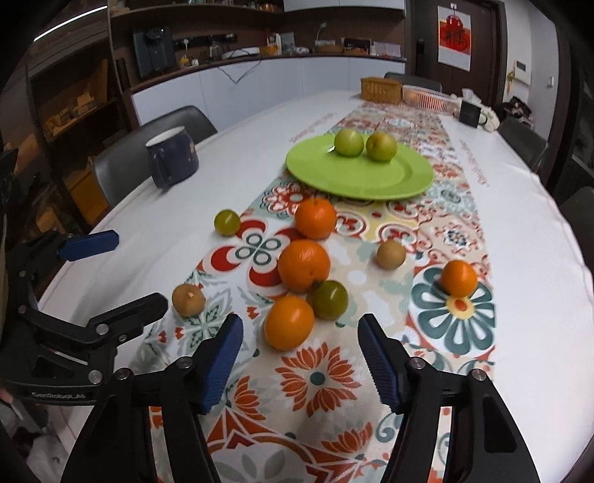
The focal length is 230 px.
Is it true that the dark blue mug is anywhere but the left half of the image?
no

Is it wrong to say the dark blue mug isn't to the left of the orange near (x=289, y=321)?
yes

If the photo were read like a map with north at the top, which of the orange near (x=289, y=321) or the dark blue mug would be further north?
the dark blue mug

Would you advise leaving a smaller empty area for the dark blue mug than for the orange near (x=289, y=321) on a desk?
no

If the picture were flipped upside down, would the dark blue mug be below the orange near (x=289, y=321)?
yes

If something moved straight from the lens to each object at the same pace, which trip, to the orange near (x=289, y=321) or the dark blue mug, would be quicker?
the orange

